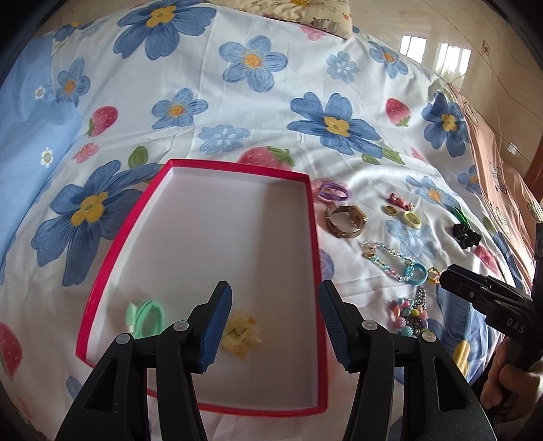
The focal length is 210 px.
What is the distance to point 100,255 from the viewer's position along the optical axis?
0.634 ft

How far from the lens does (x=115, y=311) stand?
0.152 metres

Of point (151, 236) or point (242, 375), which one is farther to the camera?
point (151, 236)

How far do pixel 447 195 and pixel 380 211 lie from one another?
0.294 m

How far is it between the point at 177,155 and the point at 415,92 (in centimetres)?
81.1

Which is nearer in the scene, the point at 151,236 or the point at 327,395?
the point at 327,395

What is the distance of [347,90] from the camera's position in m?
0.505

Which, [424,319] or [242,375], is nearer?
[242,375]

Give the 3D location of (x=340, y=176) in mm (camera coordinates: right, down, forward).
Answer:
(122, -105, 368)

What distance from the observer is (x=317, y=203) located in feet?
1.057

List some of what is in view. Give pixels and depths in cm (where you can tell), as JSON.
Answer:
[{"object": "red-rimmed white box", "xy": [307, 237], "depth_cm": 24.5}, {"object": "green hair tie", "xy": [146, 317]}]

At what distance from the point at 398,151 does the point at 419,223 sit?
1.071ft

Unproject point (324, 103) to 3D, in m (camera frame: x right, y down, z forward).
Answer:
(0.146, -0.375, 0.514)

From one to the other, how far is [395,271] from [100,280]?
0.340m

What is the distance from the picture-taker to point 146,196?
228 millimetres

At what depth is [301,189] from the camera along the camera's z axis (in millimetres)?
301

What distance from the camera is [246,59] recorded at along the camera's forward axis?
0.392 meters

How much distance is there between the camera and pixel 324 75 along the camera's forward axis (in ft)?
1.547
